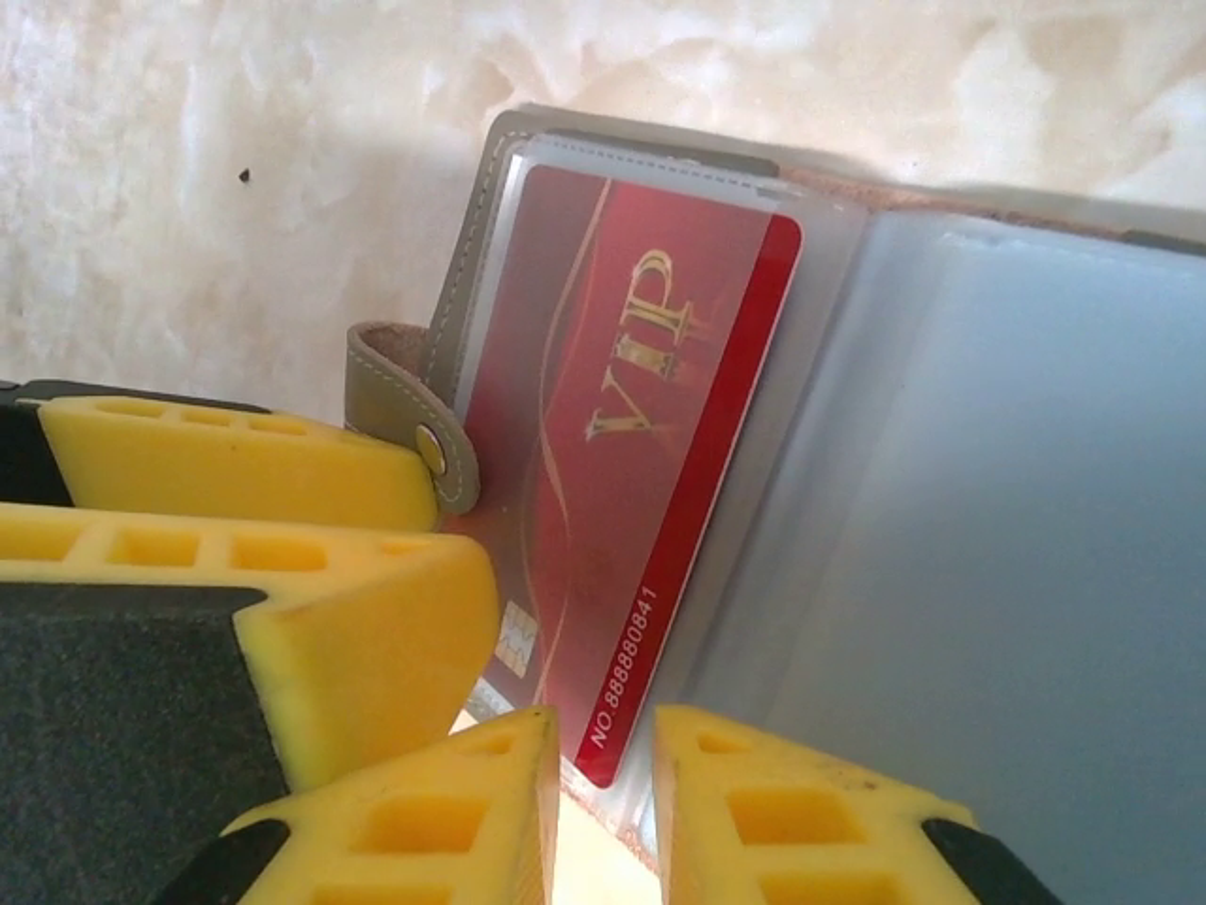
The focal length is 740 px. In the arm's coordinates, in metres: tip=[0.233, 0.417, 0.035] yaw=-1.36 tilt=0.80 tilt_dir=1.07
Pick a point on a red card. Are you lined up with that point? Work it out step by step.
Red card: pixel (637, 300)
Going straight down, the gripper lands at: (668, 714)
Error right in the picture ≈ -0.005 m
Error up in the picture ≈ 0.059 m
Picture right, in the arm's axes = (cos(yaw), sin(yaw)) = (cos(-1.36), sin(-1.36)) = (0.209, -0.978)
Picture up, in the arm's axes = (-sin(yaw), cos(yaw)) = (0.978, 0.209)
Move = error right · picture right + error up · picture up = -0.005 · (0.209, -0.978) + 0.059 · (0.978, 0.209) = (0.057, 0.017) m
Target = tip + move = (0.233, 0.417) + (0.057, 0.017) = (0.290, 0.434) m
Distance to move = √(0.057² + 0.017²) = 0.059 m
Lined up (within 0.02 m)? 0.059 ≥ 0.02, so no
